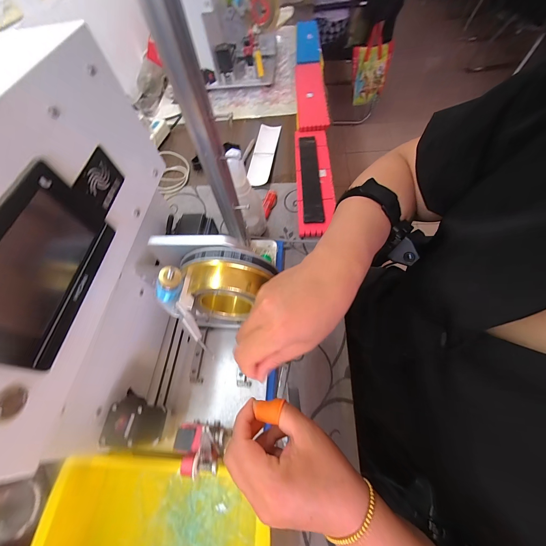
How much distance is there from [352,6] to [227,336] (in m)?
1.712

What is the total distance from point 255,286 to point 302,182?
385 millimetres

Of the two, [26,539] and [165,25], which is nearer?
[165,25]

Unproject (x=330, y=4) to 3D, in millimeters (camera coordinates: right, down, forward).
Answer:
(281, -1308, 1231)

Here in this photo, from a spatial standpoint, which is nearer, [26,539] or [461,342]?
[461,342]

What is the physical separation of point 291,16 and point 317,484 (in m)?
1.496

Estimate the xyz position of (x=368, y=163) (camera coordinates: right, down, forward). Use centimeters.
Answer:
(58.7, -67.1, 154.7)

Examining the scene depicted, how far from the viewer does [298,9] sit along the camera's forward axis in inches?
41.98

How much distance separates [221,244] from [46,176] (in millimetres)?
145

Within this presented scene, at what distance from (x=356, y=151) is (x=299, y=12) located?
2.410 ft

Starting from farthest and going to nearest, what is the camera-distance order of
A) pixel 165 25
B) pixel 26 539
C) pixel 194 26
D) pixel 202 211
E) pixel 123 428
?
pixel 194 26
pixel 202 211
pixel 26 539
pixel 123 428
pixel 165 25

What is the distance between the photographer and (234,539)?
11.97 inches

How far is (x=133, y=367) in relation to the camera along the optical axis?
346 mm

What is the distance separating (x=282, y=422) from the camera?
229 mm

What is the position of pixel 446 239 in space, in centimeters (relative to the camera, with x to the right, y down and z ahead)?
(17.5, -3.4, 25.6)

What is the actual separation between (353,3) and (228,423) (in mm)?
1830

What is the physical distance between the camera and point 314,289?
223mm

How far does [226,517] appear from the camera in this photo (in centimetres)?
31.4

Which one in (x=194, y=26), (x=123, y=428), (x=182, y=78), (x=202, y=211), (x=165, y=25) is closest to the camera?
(x=165, y=25)

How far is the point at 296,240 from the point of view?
504mm

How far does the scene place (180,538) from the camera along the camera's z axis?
12.06 inches

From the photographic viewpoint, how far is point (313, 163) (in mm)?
595

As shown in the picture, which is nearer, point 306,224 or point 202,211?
point 306,224
